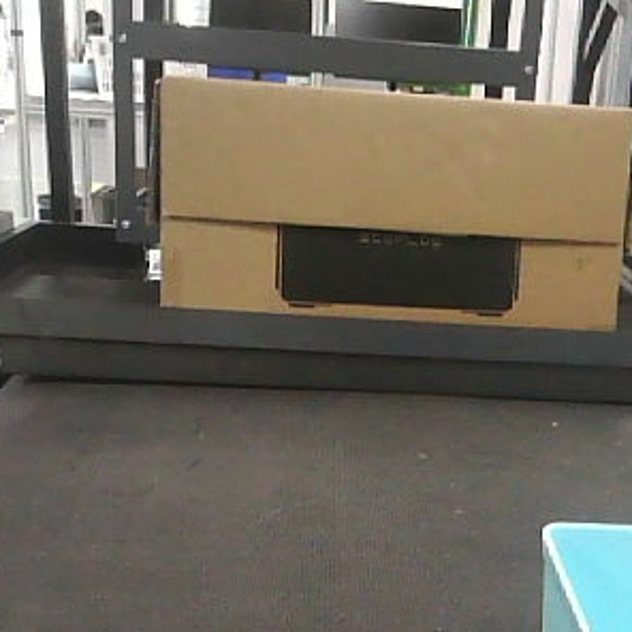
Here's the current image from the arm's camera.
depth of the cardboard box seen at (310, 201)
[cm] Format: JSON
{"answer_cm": 102.6}
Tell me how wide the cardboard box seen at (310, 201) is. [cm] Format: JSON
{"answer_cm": 21.3}
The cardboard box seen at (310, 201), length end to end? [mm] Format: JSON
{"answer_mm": 455}
